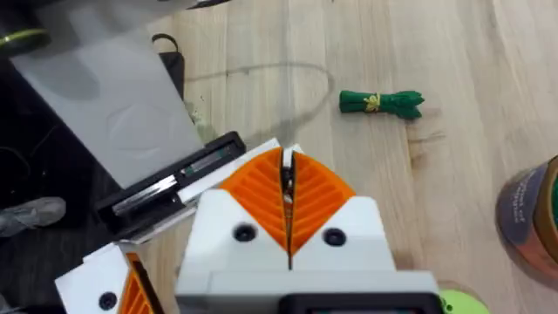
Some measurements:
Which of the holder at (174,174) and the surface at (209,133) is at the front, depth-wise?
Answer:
holder at (174,174)
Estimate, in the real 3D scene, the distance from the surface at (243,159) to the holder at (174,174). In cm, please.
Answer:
4.4
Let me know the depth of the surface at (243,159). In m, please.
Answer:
0.203
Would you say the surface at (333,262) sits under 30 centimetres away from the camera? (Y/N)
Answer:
Y.
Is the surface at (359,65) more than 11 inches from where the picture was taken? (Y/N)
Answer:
Y.
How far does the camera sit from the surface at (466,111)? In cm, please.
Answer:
39.5
